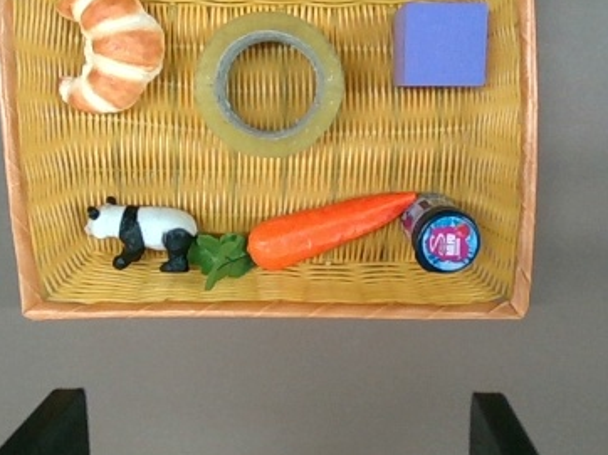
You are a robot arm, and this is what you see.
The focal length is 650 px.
**How far should the fingers shift up or down, in the wrist frame, to be in line with the tape at x=267, y=81, in centimeters? Round it.**
up: 11 cm

**The tape at x=267, y=81 — depth, in centimeters? Round it.**
54 cm

**Does reaching the tape at x=267, y=81 mean moving the hand left or right?**
left

